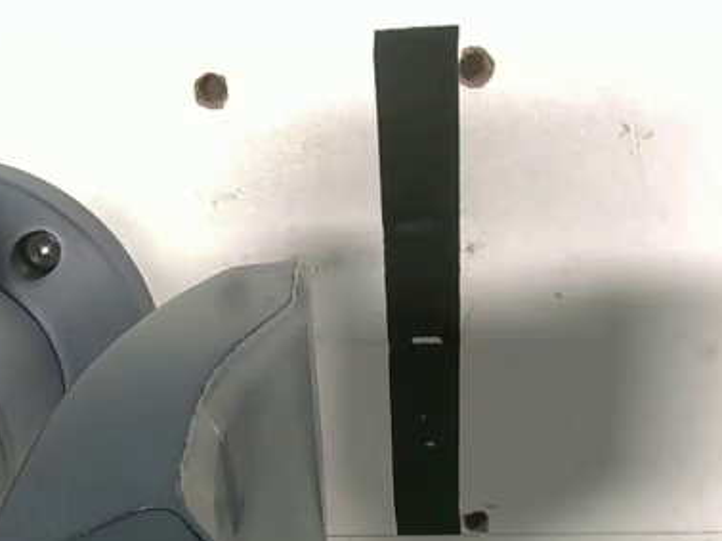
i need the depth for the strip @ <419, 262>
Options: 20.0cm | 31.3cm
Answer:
20.0cm
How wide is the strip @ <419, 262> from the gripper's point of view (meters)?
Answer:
0.020m
